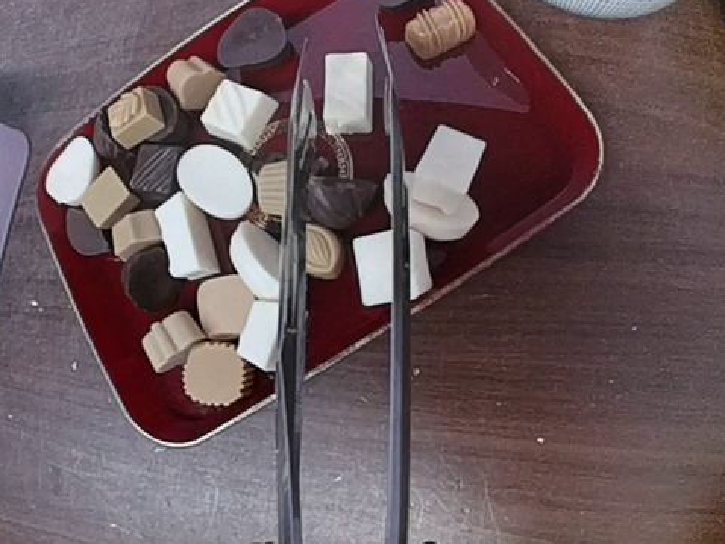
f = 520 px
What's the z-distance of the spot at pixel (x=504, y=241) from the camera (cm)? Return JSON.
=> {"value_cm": 20.5}
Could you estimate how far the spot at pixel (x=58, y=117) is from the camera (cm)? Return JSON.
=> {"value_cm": 25.4}
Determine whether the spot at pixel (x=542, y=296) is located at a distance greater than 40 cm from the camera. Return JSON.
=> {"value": false}
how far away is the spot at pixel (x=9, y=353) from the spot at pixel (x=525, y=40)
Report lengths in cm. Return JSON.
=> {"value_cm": 31.1}
